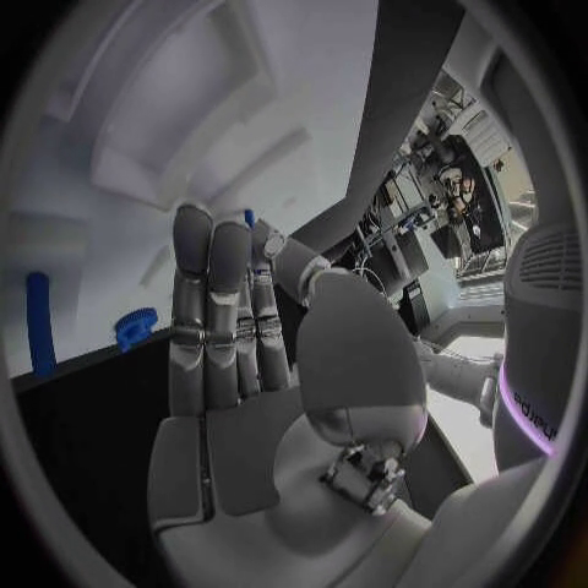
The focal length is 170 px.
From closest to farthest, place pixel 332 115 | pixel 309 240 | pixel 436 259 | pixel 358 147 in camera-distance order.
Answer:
pixel 332 115 < pixel 358 147 < pixel 309 240 < pixel 436 259

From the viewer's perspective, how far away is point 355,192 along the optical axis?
249 millimetres

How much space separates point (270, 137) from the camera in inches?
3.31

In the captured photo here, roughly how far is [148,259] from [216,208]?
0.07m

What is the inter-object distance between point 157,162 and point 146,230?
0.153 ft

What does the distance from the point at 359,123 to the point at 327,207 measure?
0.460 ft

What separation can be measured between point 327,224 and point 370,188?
108mm

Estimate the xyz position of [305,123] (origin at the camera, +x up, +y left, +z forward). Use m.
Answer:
(0.089, -0.011, 0.086)

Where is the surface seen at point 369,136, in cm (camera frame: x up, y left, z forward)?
(12.7, -8.1, 12.6)

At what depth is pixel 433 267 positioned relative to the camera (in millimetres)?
2463

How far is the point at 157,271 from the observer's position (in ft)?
0.42

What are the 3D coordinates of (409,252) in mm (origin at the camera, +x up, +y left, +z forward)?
(245, -912, 1039)

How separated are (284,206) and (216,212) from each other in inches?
3.11

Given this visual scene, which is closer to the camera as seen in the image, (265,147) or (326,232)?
(265,147)

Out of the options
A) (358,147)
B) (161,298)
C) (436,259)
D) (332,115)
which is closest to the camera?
(332,115)

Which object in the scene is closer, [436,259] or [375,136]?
[375,136]

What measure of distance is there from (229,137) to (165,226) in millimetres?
67

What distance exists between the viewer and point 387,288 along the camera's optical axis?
1120 mm

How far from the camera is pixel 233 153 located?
0.08 meters

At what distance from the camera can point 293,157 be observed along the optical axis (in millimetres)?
109

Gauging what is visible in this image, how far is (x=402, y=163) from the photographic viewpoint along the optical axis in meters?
0.90

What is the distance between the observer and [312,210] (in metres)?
0.22

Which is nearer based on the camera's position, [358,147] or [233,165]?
[233,165]
